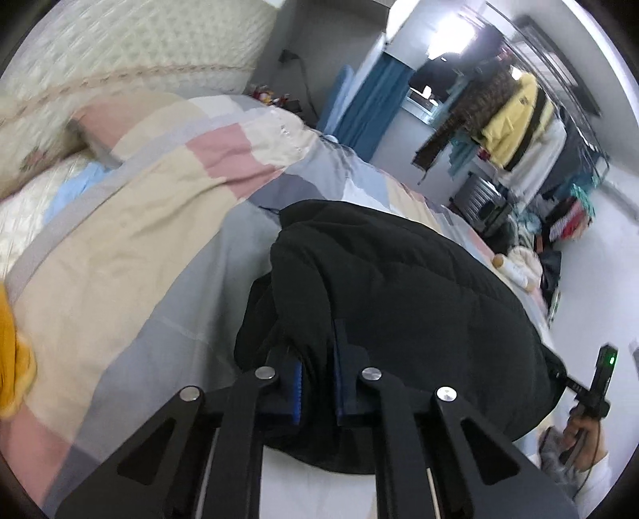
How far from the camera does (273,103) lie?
1.081m

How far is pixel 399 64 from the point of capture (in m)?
1.463

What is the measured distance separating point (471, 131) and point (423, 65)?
766 millimetres

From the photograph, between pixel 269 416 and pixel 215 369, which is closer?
pixel 269 416

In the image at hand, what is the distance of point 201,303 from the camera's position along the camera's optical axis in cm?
23.7

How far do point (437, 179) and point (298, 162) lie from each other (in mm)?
2081

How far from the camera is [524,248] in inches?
62.75

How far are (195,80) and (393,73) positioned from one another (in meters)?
1.751

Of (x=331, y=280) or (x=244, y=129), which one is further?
(x=244, y=129)

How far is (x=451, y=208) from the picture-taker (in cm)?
219.9

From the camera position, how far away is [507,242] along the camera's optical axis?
1702 millimetres

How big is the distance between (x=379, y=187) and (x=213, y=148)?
543 millimetres

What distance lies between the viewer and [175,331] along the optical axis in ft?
0.680

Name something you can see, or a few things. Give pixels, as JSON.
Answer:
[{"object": "black jacket", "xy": [403, 296]}]

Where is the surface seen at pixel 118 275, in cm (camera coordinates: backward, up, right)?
(-20.5, -1.3, -21.8)

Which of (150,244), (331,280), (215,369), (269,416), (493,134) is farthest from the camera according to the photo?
(493,134)

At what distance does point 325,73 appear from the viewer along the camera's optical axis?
1099 mm

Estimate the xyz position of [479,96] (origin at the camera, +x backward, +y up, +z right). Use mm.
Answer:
(-859, 884, 865)
